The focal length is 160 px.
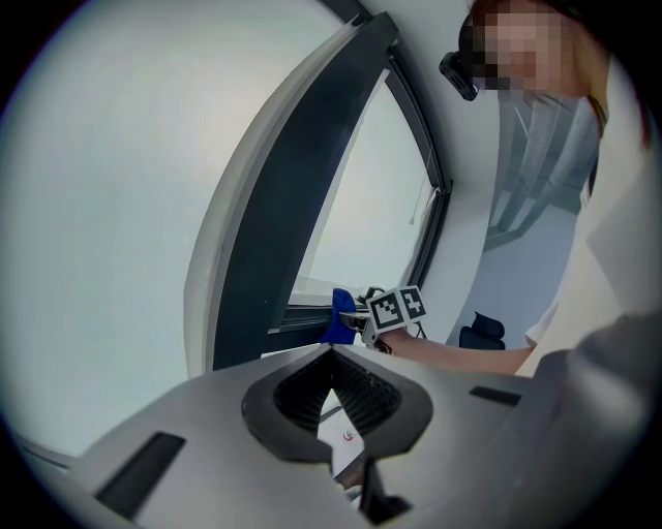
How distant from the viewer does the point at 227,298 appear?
158 millimetres

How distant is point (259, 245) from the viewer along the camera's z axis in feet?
0.553

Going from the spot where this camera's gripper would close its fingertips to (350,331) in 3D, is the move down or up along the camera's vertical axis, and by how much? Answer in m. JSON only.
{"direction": "down", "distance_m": 0.106}

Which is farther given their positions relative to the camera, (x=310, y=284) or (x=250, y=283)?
(x=310, y=284)

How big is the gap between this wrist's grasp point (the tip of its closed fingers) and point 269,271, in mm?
124

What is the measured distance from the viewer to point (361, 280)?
55.6 cm

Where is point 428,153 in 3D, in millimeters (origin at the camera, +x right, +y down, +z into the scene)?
(440, -502, 540)

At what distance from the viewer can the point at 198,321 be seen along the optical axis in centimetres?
19.8

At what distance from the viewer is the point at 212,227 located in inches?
7.17

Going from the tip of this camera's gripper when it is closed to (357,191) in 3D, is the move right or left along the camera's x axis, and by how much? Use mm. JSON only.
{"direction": "right", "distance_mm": 66}

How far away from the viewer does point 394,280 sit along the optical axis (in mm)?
774

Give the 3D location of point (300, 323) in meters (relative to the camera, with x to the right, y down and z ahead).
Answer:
(-0.059, 0.117, 0.297)

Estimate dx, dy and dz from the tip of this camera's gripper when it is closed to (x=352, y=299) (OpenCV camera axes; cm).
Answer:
(4.7, 3.1, 27.4)

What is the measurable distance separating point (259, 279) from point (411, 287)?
0.251 metres

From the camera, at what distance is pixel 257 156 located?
0.485ft

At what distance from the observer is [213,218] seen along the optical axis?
18.0cm

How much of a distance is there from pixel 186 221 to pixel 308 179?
180 millimetres

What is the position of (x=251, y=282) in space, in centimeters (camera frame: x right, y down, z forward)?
(-9.4, 2.1, 17.5)

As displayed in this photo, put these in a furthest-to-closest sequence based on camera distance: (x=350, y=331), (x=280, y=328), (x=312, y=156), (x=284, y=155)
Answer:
(x=350, y=331) > (x=280, y=328) > (x=312, y=156) > (x=284, y=155)

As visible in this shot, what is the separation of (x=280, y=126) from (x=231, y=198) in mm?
103

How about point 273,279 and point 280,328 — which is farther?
point 280,328

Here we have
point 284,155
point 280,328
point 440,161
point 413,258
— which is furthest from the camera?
point 413,258

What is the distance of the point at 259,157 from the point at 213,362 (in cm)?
26.4

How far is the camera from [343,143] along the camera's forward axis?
0.717 feet

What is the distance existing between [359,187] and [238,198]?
0.340 m

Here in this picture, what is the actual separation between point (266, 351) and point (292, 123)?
358 mm
